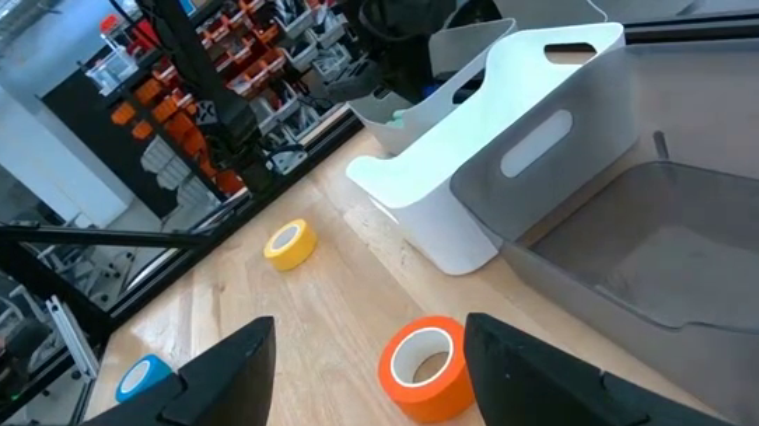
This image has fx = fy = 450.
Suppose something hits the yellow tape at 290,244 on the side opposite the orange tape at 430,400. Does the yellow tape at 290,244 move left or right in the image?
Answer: Right.
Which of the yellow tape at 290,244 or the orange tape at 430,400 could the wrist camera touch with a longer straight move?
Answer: The yellow tape.
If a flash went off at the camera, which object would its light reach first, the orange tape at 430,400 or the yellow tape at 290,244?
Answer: The orange tape.
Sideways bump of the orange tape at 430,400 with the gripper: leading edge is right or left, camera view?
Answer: Right.
